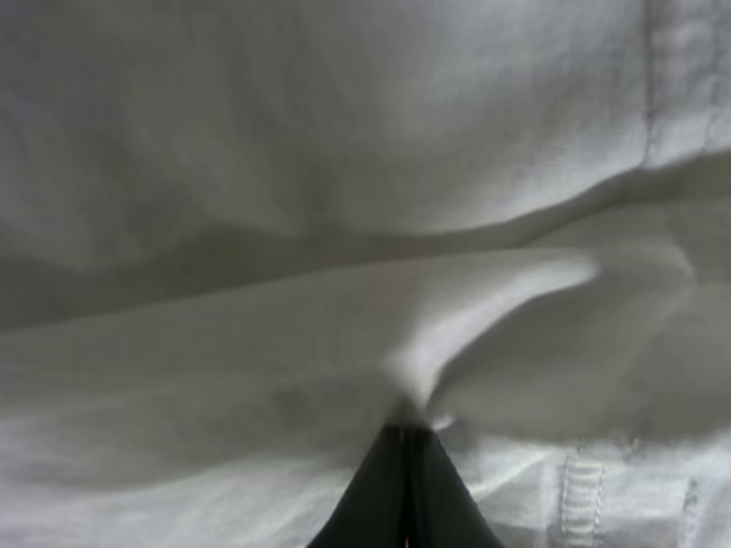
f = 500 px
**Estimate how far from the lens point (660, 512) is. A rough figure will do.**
9 cm

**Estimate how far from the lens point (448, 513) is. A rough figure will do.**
6 cm

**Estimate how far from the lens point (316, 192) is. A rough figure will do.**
8 cm

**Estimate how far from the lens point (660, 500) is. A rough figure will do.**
9 cm

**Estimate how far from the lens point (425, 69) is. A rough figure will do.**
7 cm

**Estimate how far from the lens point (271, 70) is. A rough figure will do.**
7 cm

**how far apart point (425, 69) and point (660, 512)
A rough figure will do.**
9 cm

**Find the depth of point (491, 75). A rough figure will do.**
7 cm

